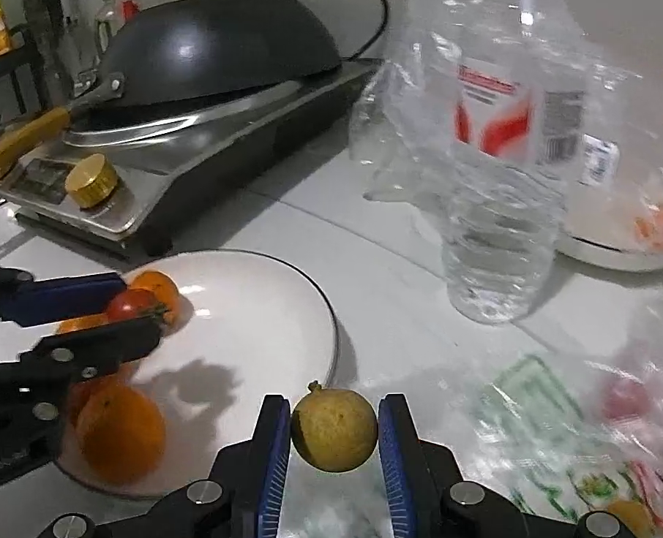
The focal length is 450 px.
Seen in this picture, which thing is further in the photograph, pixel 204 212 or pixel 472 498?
pixel 204 212

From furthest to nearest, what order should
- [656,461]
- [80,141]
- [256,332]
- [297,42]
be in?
1. [297,42]
2. [80,141]
3. [256,332]
4. [656,461]

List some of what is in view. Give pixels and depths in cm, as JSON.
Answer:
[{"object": "yellowish citrus", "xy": [334, 429], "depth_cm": 11.3}]

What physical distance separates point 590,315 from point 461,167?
0.450 feet

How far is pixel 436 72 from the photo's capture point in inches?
10.45

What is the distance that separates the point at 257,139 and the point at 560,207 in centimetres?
26.2

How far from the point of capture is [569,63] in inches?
6.82

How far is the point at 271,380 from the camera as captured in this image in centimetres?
23.6

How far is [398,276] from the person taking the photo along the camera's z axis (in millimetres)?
311

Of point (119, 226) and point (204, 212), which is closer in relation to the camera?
point (119, 226)

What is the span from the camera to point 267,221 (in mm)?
382

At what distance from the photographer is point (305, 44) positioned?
438 mm

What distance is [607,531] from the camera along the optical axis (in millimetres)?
58

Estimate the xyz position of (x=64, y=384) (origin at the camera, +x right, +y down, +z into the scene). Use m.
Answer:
(-0.087, 0.037, 0.125)

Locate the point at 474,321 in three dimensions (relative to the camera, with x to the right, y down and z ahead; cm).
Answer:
(8.9, 3.3, 27.0)

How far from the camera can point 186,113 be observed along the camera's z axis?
14.45 inches

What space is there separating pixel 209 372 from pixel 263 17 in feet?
1.189

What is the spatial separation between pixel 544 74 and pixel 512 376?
144 millimetres
